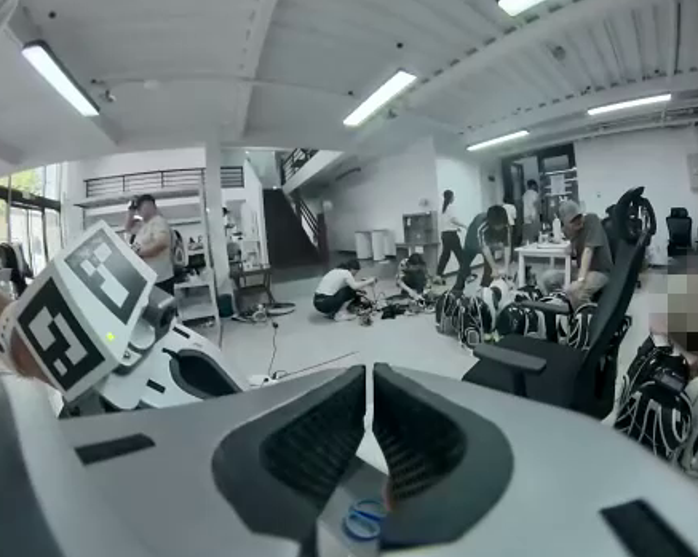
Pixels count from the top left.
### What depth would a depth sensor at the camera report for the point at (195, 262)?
Approx. 2.86 m.

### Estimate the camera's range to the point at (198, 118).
Approx. 2.46 m.

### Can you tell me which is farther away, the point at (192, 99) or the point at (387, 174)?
The point at (387, 174).

